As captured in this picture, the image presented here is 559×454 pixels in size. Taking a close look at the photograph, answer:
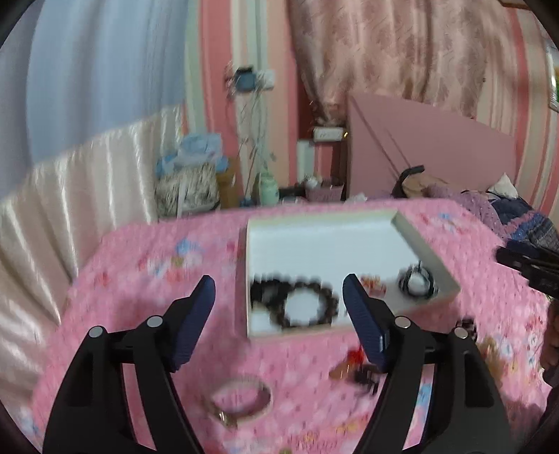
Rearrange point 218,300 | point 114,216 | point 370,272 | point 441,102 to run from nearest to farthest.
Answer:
point 218,300
point 370,272
point 114,216
point 441,102

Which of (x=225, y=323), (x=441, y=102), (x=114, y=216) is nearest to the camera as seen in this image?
(x=225, y=323)

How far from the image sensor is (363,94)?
0.858 meters

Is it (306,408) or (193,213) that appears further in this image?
(193,213)

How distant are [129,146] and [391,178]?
44.60 inches

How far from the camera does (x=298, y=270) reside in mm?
347

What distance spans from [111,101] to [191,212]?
43.0 cm

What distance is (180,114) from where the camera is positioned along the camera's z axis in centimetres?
86.7

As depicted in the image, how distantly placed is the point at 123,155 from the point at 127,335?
53.0cm

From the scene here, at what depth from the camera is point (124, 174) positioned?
1.444 ft

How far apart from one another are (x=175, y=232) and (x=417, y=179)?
1141mm

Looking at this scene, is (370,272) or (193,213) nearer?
(370,272)

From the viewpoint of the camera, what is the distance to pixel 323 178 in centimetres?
115.3

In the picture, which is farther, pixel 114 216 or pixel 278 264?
pixel 114 216

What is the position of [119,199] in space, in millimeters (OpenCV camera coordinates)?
(-411, -69, 456)

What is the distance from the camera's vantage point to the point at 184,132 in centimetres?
92.8

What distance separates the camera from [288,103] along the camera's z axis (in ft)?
2.991

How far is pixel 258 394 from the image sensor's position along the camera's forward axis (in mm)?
191

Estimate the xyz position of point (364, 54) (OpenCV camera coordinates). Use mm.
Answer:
(419, -835, 766)

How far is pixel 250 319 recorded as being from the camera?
0.257m

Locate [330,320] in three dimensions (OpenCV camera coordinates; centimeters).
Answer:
(6.6, 12.2, 26.4)

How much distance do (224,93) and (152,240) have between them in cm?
77.8

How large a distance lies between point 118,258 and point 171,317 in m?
0.393
